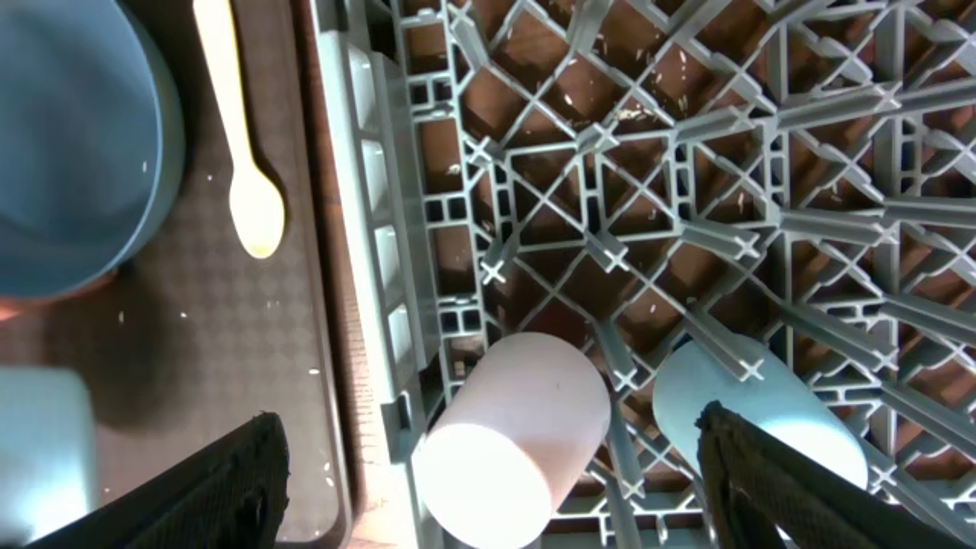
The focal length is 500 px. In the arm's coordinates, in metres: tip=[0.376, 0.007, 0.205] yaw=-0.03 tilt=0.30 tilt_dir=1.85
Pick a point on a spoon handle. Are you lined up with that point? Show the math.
Spoon handle: at (218, 28)
Spot straight below the gripper: (517, 280)
Gap right in the image: about -0.179 m
Gap up in the image: about 0.148 m
Image right, in the arm's axes = (cos(yaw), sin(yaw)) = (cos(-0.03), sin(-0.03)) = (1.000, -0.030)
Image up, in the arm's axes = (-sin(yaw), cos(yaw)) = (0.030, 1.000)
Move = gap right * image right + gap up * image up = -0.179 * (1.000, -0.030) + 0.148 * (0.030, 1.000) = (-0.175, 0.153) m
New position = tip + move = (0.376, 0.007) + (-0.175, 0.153) = (0.201, 0.160) m
Length of the move = sqrt((-0.175)^2 + 0.153^2) = 0.232 m
Lined up (within 0.02 m)? 0.232 >= 0.02, so no
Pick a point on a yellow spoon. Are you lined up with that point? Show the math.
Yellow spoon: at (255, 197)
Spot straight below the gripper: (517, 280)
Gap right in the image: about -0.163 m
Gap up in the image: about 0.048 m
Image right, in the arm's axes = (cos(yaw), sin(yaw)) = (cos(-0.03), sin(-0.03)) = (1.000, -0.030)
Image up, in the arm's axes = (-sin(yaw), cos(yaw)) = (0.030, 1.000)
Move = gap right * image right + gap up * image up = -0.163 * (1.000, -0.030) + 0.048 * (0.030, 1.000) = (-0.162, 0.053) m
New position = tip + move = (0.376, 0.007) + (-0.162, 0.053) = (0.214, 0.060) m
Length of the move = sqrt((-0.162)^2 + 0.053^2) = 0.170 m
Lined up (within 0.02 m)? 0.170 >= 0.02, so no
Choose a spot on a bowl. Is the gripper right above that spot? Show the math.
Bowl: at (89, 99)
Spot straight below the gripper: (517, 280)
Gap right in the image: about -0.272 m
Gap up in the image: about 0.109 m
Image right, in the arm's axes = (cos(yaw), sin(yaw)) = (cos(-0.03), sin(-0.03)) = (1.000, -0.030)
Image up, in the arm's axes = (-sin(yaw), cos(yaw)) = (0.030, 1.000)
Move = gap right * image right + gap up * image up = -0.272 * (1.000, -0.030) + 0.109 * (0.030, 1.000) = (-0.269, 0.117) m
New position = tip + move = (0.376, 0.007) + (-0.269, 0.117) = (0.107, 0.124) m
Length of the move = sqrt((-0.269)^2 + 0.117^2) = 0.293 m
Lined up (within 0.02 m)? 0.293 >= 0.02, so no
